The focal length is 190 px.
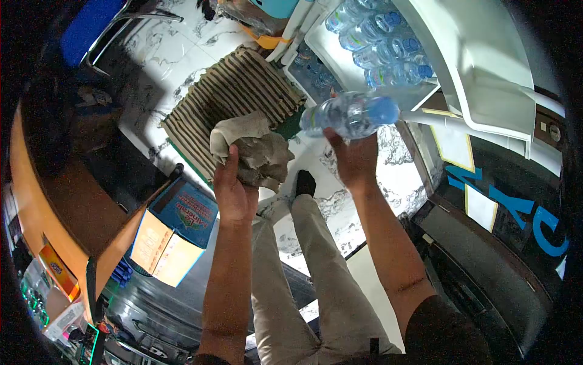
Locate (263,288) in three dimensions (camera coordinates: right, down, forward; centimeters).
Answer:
(-9.3, 34.7, 60.6)

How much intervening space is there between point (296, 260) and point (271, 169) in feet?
3.287

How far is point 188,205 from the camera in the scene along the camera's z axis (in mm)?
732

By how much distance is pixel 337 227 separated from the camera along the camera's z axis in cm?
112.4

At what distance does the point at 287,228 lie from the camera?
107.4cm

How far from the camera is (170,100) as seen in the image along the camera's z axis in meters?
0.681

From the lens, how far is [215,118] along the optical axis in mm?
739

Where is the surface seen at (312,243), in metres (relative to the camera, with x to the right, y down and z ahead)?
(0.091, 0.205, 0.718)

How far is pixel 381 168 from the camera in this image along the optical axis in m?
1.006

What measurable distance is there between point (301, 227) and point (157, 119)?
871mm

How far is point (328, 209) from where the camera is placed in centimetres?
106.2

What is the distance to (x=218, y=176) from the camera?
11.69 inches

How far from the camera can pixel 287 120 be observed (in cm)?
80.3

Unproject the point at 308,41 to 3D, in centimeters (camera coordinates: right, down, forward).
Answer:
(4.5, -35.3, 33.1)
